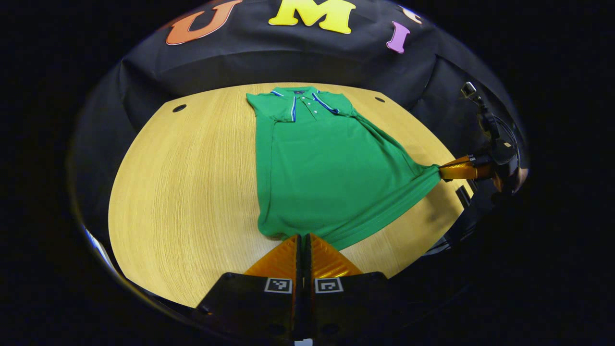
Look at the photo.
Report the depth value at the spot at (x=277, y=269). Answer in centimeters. About 8.7 centimeters.
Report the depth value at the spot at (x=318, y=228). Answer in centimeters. About 20.0 centimeters.
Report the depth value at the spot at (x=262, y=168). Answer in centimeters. About 24.8 centimeters.
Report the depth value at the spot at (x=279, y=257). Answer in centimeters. About 10.4 centimeters.
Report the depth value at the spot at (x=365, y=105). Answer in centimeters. About 48.5 centimeters.
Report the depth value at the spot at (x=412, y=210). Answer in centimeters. About 23.8 centimeters.
